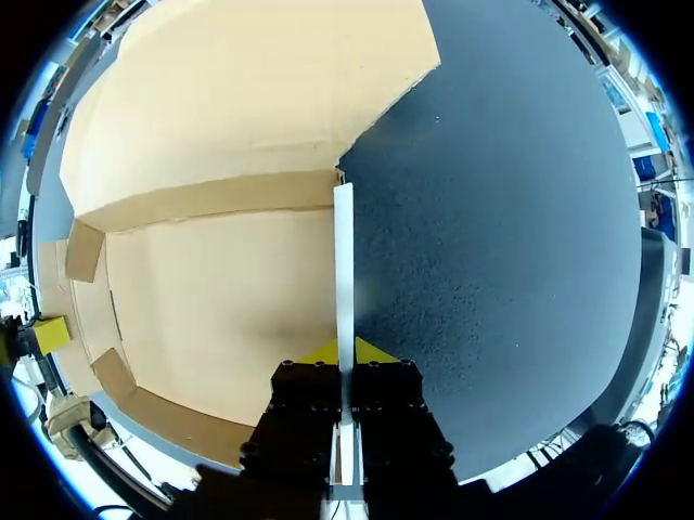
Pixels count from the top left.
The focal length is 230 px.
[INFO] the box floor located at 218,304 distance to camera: 11 centimeters.
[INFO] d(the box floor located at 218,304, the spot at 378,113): 13 centimeters.
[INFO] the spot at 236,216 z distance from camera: 10 centimeters.
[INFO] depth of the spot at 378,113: 10 centimeters.
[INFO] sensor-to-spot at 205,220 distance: 10 centimeters.
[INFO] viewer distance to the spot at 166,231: 10 centimeters.
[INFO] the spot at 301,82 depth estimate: 10 centimeters.
